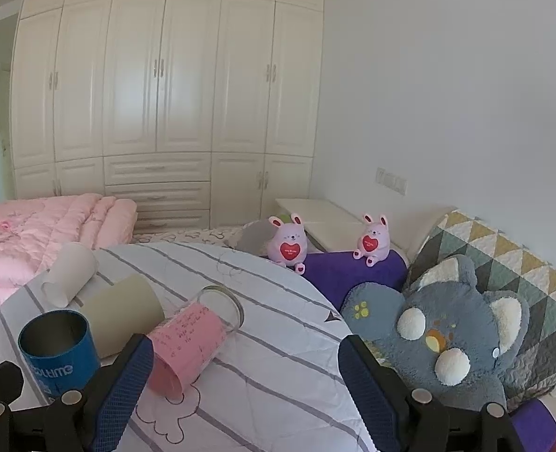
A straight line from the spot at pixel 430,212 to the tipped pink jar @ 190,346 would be 1.20 meters long.
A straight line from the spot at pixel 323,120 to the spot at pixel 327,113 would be 0.07 meters long.
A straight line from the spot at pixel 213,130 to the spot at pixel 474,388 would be 2.05 meters long.
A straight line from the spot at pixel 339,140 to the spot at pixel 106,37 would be 1.80 meters long.
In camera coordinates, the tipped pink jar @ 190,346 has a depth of 0.25 meters.
